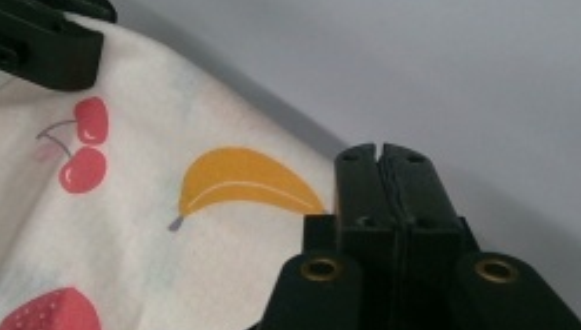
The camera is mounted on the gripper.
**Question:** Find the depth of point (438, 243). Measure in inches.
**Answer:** 2.9 in.

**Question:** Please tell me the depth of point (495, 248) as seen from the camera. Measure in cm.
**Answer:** 13.3 cm.

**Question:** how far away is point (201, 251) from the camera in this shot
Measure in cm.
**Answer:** 12.9 cm.

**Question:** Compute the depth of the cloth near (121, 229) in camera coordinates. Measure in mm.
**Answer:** 143 mm.

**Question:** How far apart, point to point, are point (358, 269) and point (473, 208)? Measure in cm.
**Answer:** 8.4 cm.

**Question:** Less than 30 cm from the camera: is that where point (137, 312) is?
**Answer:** Yes.

